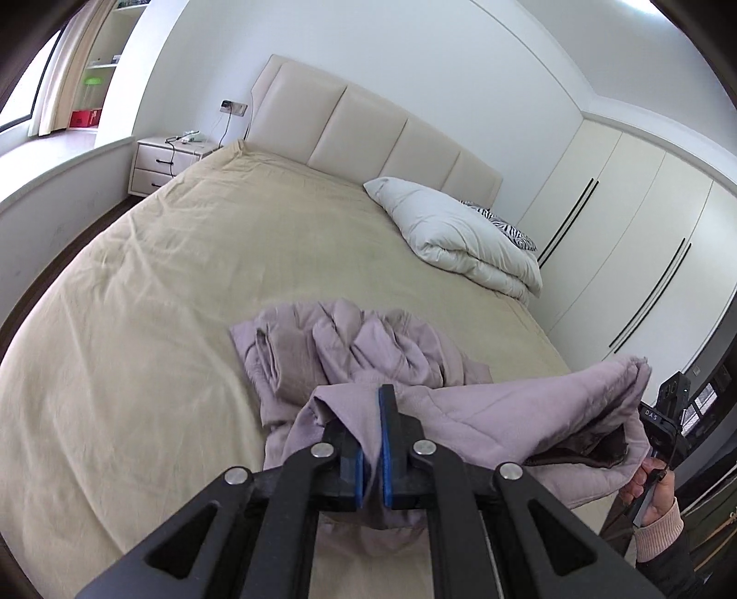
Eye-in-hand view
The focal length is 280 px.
which one closer to camera, the surface at <524, 102> or the surface at <442, 303>? Answer: The surface at <442, 303>.
Please report the distance between the lens and the surface at <253, 105>. Round it. Say it as you would aloud. Answer: One hundred twenty-one centimetres.
depth from camera for the surface at <488, 98>
Round it. Say it as you would aloud. Answer: One hundred forty-seven centimetres.
distance camera the surface at <436, 180>
Round it. Say it as you would aloud. Answer: One hundred seventy-one centimetres.
